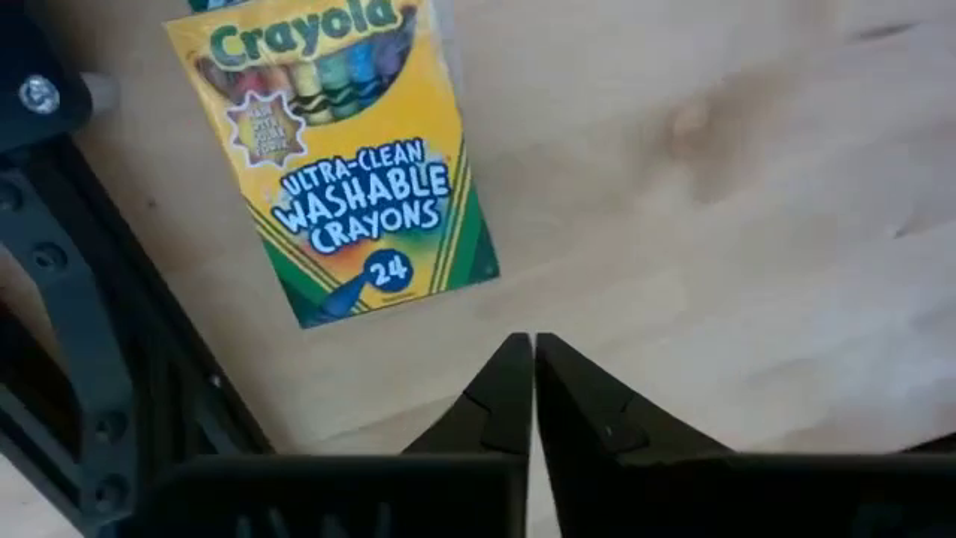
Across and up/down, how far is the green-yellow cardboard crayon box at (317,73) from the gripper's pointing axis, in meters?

0.056 m to the left, 0.062 m up

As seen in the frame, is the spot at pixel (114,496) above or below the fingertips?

below

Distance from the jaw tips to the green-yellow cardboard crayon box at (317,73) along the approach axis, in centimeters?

4.7 cm

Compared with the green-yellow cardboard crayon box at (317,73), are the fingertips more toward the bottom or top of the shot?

bottom

